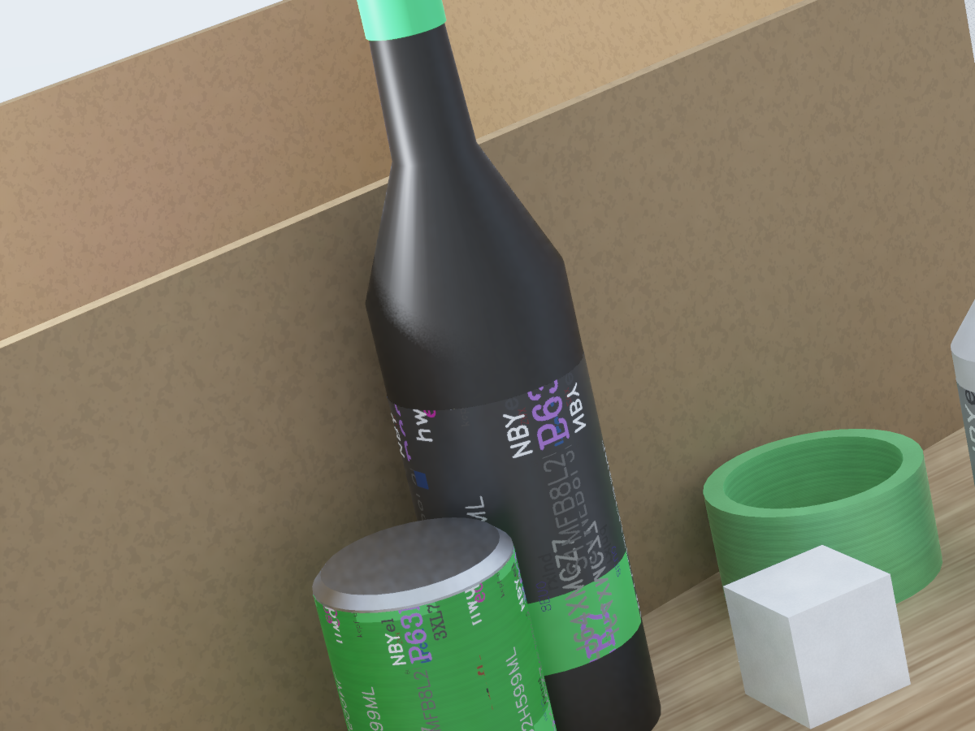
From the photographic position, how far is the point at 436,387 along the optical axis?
3.326ft

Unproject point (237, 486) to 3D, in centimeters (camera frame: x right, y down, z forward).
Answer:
(-9.3, 4.5, 103.2)

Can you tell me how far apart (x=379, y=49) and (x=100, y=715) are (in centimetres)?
26.0

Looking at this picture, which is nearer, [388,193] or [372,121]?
[388,193]

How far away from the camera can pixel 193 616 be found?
1025 mm

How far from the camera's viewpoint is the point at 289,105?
4.981 feet

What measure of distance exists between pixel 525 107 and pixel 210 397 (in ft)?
1.78

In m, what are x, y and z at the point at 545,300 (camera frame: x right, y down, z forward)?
(0.021, -0.024, 1.014)

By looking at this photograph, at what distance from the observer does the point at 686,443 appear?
3.890ft

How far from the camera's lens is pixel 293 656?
3.468ft

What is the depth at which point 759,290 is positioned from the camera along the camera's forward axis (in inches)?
47.50

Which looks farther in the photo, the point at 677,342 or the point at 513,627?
the point at 677,342

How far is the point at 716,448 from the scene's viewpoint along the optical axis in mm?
1198

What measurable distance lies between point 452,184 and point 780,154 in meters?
0.25

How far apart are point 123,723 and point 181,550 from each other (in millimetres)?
66

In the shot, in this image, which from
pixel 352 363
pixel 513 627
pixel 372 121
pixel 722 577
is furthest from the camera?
pixel 372 121

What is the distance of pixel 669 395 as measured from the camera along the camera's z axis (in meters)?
1.18
